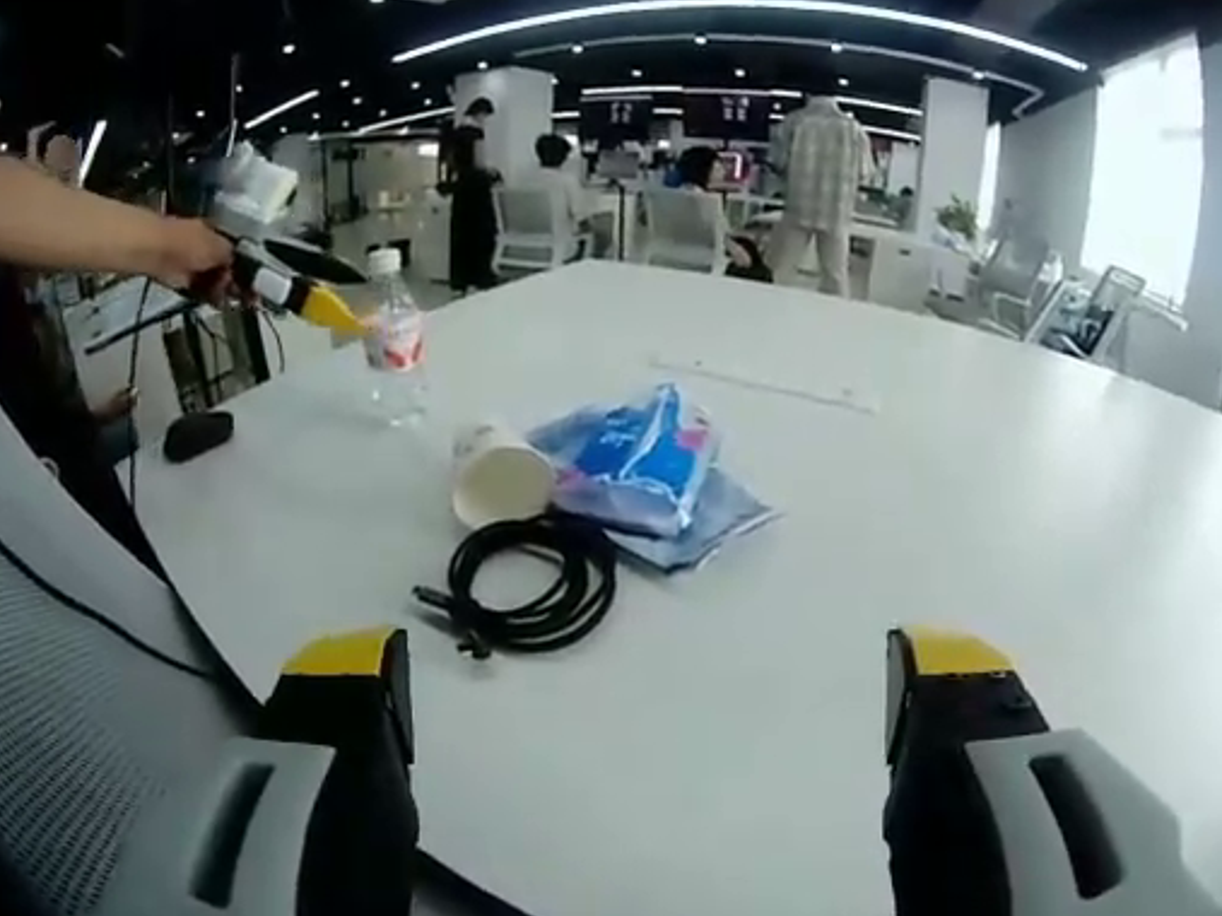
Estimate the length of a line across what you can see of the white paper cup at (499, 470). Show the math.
Real size ≈ 7.0 cm
Opposite edges: (454, 481), (549, 460)
Size in pixels = √((549 − 454)² + (481 − 460)²) = 97 px
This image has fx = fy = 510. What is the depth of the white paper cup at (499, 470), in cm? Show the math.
Distance from the camera = focal length × real size / size in pixels = 510 × 7.0 / 97 = 36.8 cm
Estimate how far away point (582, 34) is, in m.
4.388
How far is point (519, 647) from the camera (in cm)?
25.9
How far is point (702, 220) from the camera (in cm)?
257.8
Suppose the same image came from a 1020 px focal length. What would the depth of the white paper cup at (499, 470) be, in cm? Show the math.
Distance from the camera = focal length × real size / size in pixels = 1020 × 7.0 / 97 = 73.6 cm
